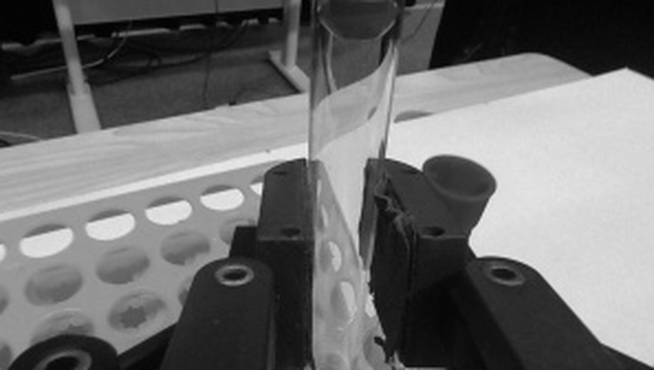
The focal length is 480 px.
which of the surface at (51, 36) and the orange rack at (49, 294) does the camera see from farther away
surface at (51, 36)
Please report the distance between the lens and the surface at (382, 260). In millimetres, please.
86
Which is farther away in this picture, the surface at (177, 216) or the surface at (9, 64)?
surface at (9, 64)
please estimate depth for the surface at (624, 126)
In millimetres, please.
398
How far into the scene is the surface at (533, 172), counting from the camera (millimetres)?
329
